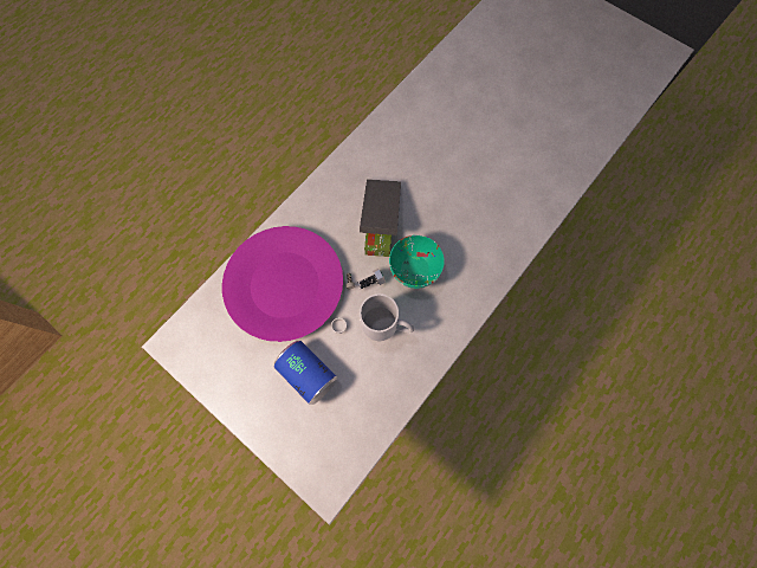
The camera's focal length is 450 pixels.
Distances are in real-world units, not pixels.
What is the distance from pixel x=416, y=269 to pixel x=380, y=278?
88 millimetres
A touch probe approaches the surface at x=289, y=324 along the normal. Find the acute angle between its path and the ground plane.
69 deg
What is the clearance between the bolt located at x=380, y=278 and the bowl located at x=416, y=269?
20 millimetres
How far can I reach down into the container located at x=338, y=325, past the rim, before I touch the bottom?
13 millimetres
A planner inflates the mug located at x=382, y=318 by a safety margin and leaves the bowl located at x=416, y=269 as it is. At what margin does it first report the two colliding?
49 millimetres
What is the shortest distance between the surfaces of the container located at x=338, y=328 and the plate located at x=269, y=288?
13 millimetres
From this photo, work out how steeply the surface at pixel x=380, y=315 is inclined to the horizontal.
1 deg
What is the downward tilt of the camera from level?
73 deg
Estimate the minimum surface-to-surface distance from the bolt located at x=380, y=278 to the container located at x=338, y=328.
74 millimetres
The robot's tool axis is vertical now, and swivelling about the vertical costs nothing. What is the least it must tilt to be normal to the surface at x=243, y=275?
21 deg
